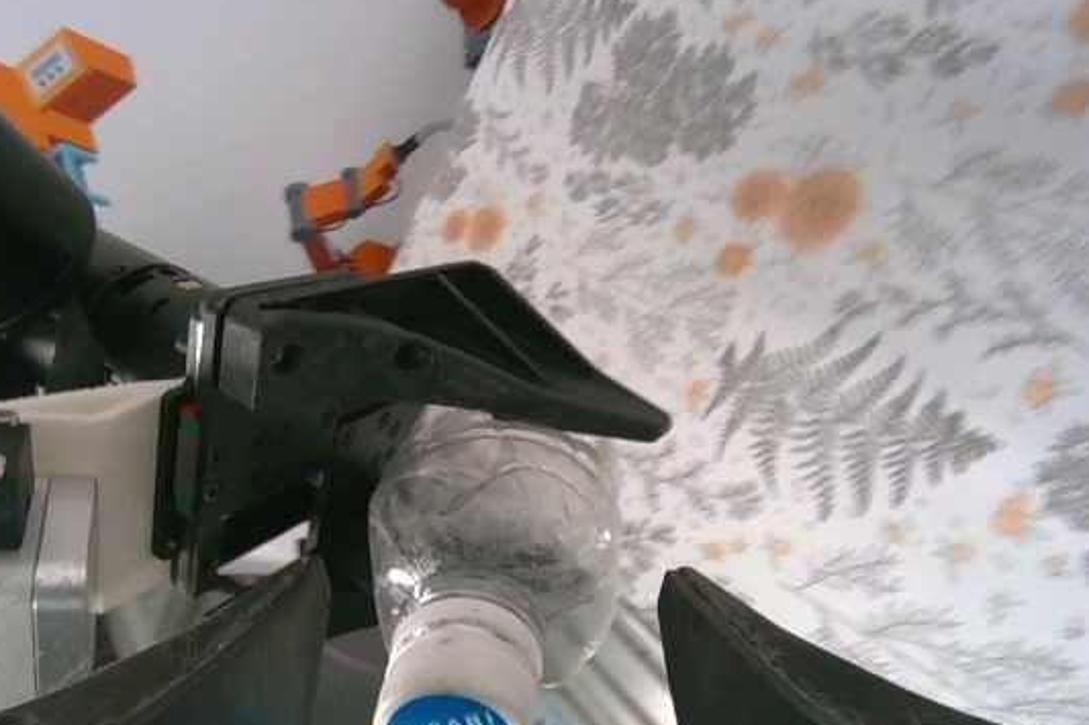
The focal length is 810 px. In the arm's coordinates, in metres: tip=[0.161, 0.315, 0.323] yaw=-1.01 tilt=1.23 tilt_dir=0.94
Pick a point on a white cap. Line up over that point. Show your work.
White cap: at (462, 683)
Spot straight below the gripper: (998, 611)
Error right in the image ≈ -0.001 m
Error up in the image ≈ -0.018 m
Image right, in the arm's axes = (cos(yaw), sin(yaw)) = (cos(-1.01), sin(-1.01)) = (0.532, -0.847)
Image up, in the arm's axes = (-sin(yaw), cos(yaw)) = (0.847, 0.532)
Move = error right × image right + error up × image up = -0.001 × (0.532, -0.847) + (-0.018) × (0.847, 0.532) = (-0.016, -0.009) m
Target = tip + move = (0.161, 0.315) + (-0.016, -0.009) = (0.145, 0.306) m
Length of the move = √((-0.016)² + (-0.009)²) = 0.018 m
Lined up to begin with (within 0.02 m)? 0.018 < 0.02, so yes
